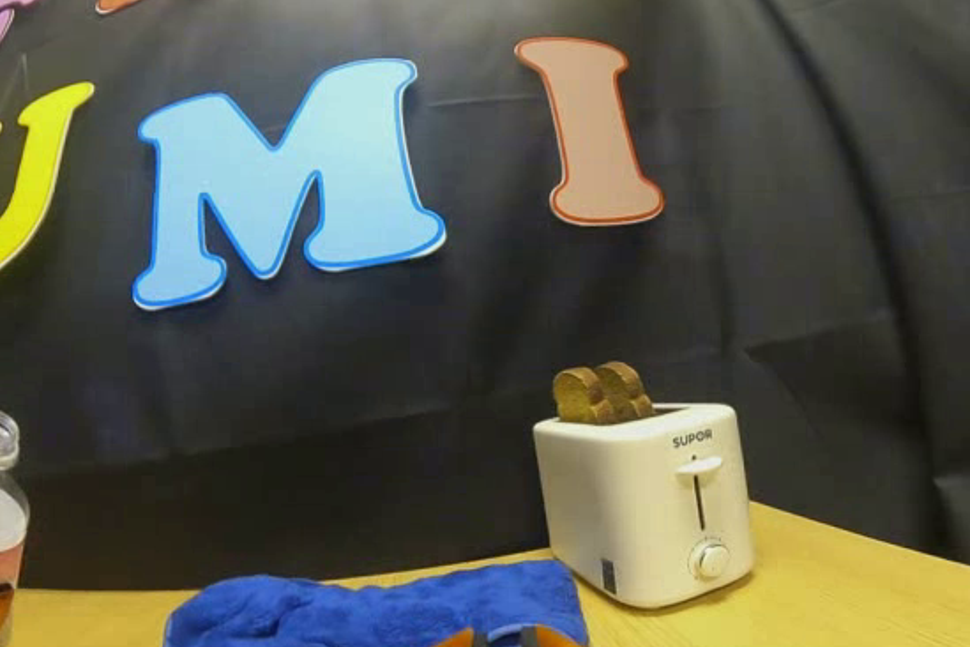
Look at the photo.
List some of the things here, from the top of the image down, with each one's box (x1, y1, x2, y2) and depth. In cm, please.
- brown letter I: [514, 37, 664, 225], 69.9 cm
- blue letter M: [133, 58, 445, 311], 63.9 cm
- white toaster: [534, 403, 754, 608], 41.2 cm

